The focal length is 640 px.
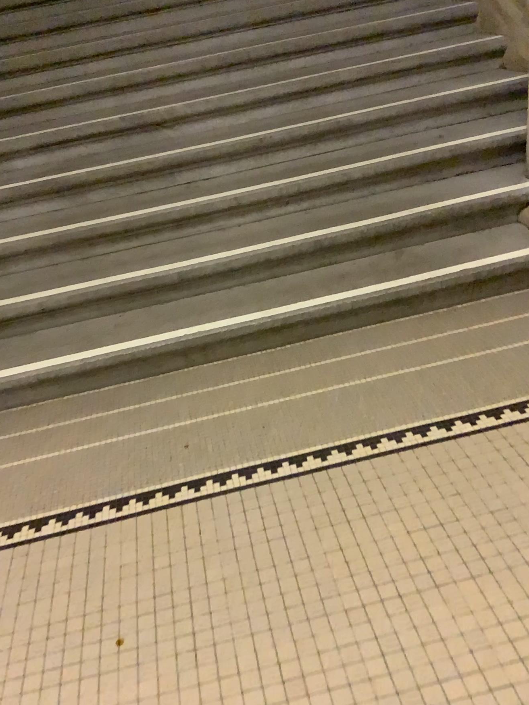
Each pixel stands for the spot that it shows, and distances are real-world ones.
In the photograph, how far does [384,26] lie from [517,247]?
66.8 inches

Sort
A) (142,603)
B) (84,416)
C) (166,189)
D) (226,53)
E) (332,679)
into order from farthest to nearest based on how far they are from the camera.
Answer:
(226,53)
(166,189)
(84,416)
(142,603)
(332,679)

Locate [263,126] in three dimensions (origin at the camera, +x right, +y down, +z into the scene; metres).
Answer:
(-0.01, -1.15, 3.26)

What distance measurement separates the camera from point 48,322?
2692mm

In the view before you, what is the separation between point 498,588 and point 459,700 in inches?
11.5

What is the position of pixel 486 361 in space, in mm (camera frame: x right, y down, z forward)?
(780, 34, 2267)

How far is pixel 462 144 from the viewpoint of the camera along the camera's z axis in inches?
118

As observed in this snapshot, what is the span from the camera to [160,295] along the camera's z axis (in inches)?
108

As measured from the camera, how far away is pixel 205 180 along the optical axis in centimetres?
309

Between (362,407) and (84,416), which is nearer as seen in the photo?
(362,407)

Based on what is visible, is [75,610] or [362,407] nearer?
[75,610]

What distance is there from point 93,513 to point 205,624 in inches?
22.3

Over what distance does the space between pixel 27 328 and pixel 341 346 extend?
51.5 inches

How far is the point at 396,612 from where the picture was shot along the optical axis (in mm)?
1456

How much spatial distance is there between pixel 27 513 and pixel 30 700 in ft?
2.12

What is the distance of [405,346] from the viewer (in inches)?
96.6

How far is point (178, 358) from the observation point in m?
2.61

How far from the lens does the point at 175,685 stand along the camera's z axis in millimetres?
1388

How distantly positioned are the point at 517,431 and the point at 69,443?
4.85 ft

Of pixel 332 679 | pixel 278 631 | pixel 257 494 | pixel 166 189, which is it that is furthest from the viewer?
pixel 166 189

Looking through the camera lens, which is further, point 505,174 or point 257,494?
point 505,174

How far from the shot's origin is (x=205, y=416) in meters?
2.27

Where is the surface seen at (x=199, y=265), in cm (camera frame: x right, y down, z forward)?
(-28, -38, 276)
